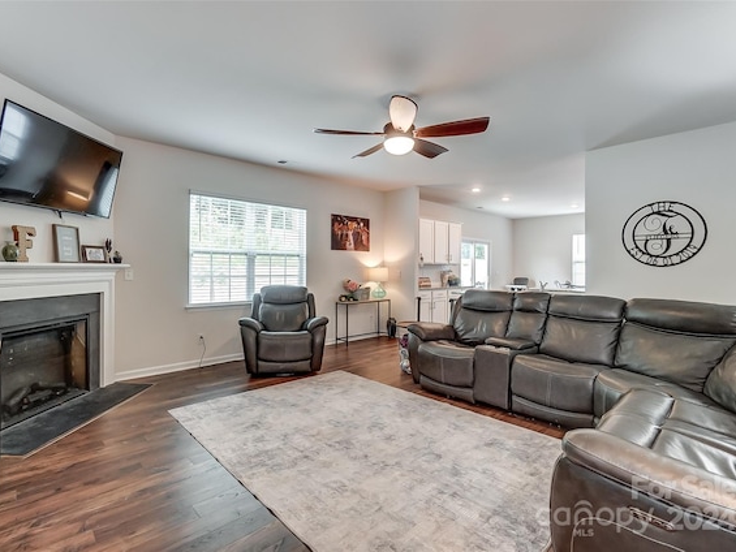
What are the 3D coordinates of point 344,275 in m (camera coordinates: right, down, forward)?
(-0.42, -0.01, 6.20)

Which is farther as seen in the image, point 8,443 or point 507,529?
point 8,443

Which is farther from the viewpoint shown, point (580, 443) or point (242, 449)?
point (242, 449)

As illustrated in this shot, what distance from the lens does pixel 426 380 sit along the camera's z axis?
3785mm

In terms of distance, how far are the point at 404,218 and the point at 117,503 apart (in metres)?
5.57

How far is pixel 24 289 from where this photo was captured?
8.91 feet

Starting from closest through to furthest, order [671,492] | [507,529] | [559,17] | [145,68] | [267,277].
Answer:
[671,492], [507,529], [559,17], [145,68], [267,277]

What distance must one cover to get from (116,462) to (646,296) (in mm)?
5277

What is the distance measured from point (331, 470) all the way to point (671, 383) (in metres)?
2.49

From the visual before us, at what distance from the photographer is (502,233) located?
10.1m

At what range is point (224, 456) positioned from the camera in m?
2.39

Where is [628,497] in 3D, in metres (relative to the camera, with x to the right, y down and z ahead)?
(0.77, 0.66, 1.12)

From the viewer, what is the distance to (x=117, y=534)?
5.40 ft

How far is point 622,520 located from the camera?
1121 millimetres

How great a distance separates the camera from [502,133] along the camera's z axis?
395 centimetres

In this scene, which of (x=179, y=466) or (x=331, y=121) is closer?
(x=179, y=466)

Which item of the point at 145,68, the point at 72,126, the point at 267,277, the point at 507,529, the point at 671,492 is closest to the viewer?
the point at 671,492

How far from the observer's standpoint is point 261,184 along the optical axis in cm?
506

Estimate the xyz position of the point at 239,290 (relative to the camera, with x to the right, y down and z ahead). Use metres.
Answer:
(-1.79, 0.21, 4.92)

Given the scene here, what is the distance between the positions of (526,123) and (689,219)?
207 cm

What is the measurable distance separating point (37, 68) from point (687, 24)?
14.1 feet

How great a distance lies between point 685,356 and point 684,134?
264cm

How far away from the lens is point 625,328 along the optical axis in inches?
126
